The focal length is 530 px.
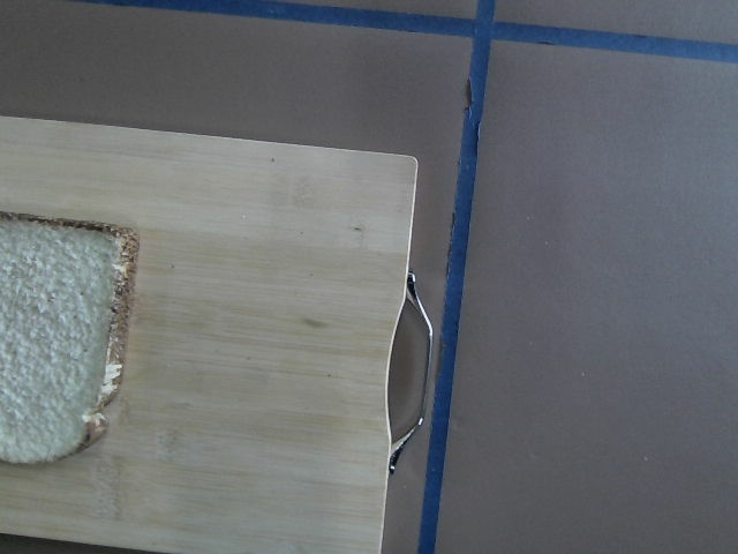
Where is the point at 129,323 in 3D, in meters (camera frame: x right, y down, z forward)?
(-0.140, 0.028, 0.310)

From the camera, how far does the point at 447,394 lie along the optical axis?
0.318 meters

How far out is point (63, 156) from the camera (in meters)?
0.309

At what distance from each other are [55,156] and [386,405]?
0.241 m

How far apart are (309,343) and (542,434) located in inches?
5.86

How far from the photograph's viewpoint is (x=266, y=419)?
31.0 cm

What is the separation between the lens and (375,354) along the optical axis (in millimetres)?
309

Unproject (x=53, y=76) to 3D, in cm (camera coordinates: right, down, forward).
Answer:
(-19.0, -11.9, 31.9)

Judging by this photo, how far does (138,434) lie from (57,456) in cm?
4.7

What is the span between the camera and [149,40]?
1.044 ft

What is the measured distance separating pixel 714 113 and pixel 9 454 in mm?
453

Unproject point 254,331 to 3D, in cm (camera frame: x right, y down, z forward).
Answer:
(-6.7, 3.3, 30.8)

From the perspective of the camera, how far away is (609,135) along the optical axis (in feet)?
1.025

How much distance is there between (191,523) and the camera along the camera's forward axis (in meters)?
0.313

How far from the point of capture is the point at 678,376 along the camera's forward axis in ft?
1.034

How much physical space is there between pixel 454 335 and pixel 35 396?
0.806ft

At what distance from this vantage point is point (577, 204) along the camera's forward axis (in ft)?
1.030
